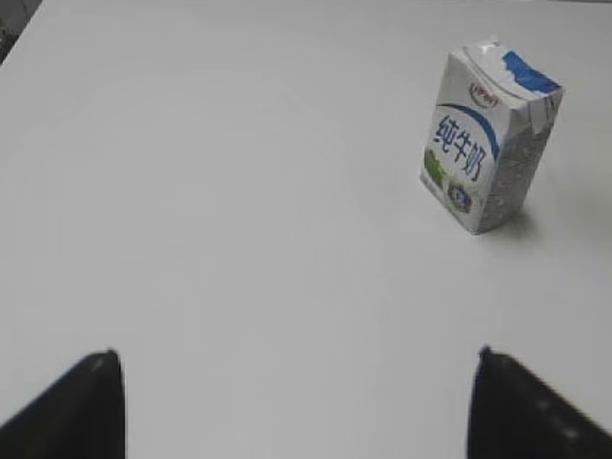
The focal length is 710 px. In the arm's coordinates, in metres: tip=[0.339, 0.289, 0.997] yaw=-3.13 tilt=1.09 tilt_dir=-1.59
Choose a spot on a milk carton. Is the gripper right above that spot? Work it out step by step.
Milk carton: pixel (497, 103)
Going straight down, the gripper lands: below the image
Offset right in the image ≈ 0.129 m
Offset up in the image ≈ 0.276 m
Image right, in the arm's axes = (cos(yaw), sin(yaw)) = (cos(-3.13), sin(-3.13)) = (-1.000, -0.012)
Image up, in the arm's axes = (-sin(yaw), cos(yaw)) = (0.012, -1.000)
Move = offset right * image right + offset up * image up = 0.129 * (-1.000, -0.012) + 0.276 * (0.012, -1.000) = (-0.126, -0.278) m
Goal = tip + move = (0.339, 0.289) + (-0.126, -0.278) = (0.213, 0.011) m
Distance to move = sqrt((-0.126)^2 + (-0.278)^2) = 0.305 m
Lined up (within 0.02 m)? 0.305 >= 0.02, so no
